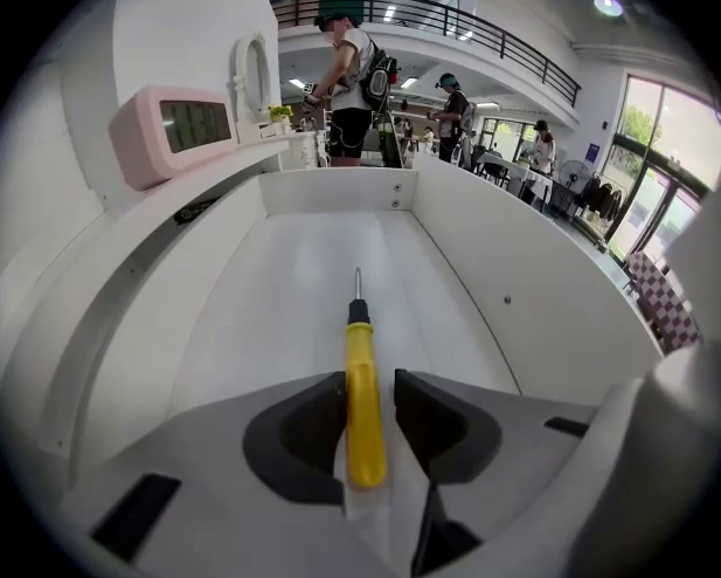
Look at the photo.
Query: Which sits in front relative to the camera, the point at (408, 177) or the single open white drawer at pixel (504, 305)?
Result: single open white drawer at pixel (504, 305)
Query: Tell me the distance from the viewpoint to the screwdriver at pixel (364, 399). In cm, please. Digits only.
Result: 9.2
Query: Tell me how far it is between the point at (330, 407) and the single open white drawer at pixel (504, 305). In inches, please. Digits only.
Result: 6.2
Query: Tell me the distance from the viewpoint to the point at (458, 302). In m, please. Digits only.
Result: 0.169
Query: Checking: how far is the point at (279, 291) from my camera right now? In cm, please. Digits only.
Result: 16.0
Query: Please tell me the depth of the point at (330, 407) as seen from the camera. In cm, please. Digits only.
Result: 7.4
